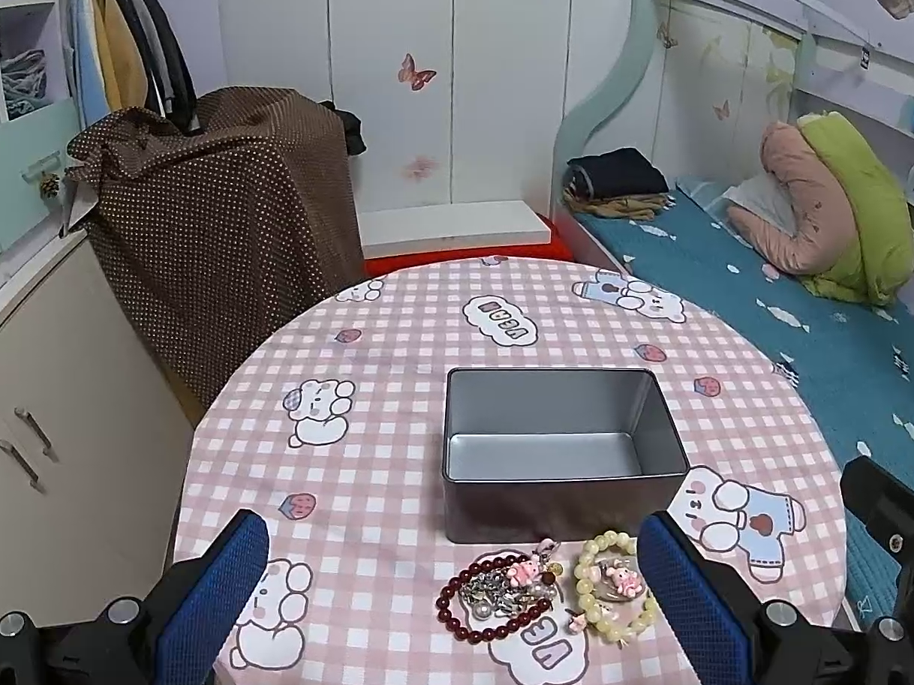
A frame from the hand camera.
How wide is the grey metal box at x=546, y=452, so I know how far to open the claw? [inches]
roughly 4.5 in
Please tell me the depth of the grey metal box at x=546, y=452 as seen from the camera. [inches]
roughly 13.3 in
